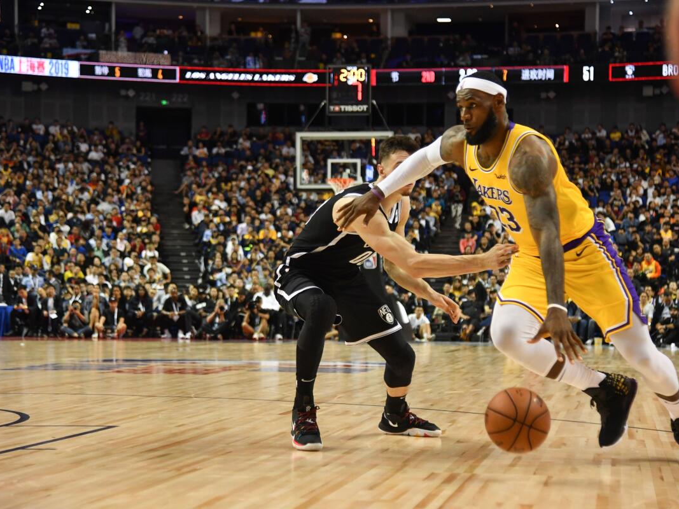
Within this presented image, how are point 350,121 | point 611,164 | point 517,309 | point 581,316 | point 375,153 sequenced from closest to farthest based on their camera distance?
point 517,309
point 581,316
point 375,153
point 611,164
point 350,121

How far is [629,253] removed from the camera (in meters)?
19.9

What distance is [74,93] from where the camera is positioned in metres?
34.1

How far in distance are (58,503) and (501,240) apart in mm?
18354

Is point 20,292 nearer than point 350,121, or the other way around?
point 20,292

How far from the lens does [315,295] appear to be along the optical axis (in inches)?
212

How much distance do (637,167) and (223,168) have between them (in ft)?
46.1

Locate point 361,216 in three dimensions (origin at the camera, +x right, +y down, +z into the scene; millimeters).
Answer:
(124, -221, 4784)

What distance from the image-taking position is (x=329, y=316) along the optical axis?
17.4 ft

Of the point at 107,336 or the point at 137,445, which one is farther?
the point at 107,336

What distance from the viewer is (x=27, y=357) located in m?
12.7

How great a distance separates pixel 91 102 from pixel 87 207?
10.7 metres

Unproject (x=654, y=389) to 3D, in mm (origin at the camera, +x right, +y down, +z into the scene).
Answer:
(1822, 778, 4786)

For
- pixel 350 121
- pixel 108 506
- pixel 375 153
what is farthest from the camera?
pixel 350 121

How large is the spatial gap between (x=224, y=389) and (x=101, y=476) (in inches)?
168

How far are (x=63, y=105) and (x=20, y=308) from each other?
16715 mm

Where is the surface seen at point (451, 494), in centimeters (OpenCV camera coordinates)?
(52, 111, 383)

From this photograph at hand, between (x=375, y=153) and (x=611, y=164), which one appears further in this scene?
(x=611, y=164)

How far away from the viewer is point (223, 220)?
24665 mm

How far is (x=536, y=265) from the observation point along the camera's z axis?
16.1ft

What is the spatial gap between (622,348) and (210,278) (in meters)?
17.4

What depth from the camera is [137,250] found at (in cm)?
2256

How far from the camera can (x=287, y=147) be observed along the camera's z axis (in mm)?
31169
